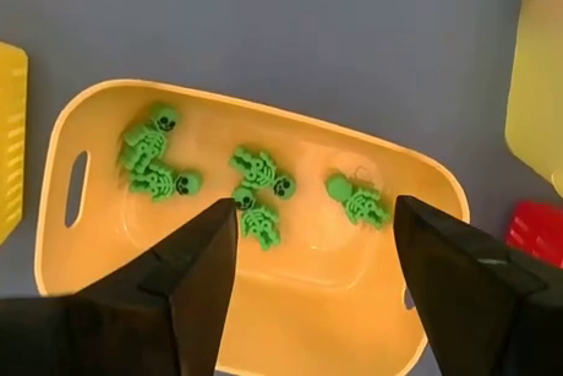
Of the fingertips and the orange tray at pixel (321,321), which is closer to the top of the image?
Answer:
the fingertips
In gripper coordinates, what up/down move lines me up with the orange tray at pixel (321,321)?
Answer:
down 8.6 cm
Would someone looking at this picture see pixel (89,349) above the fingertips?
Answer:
no
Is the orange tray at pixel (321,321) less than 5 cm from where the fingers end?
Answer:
no
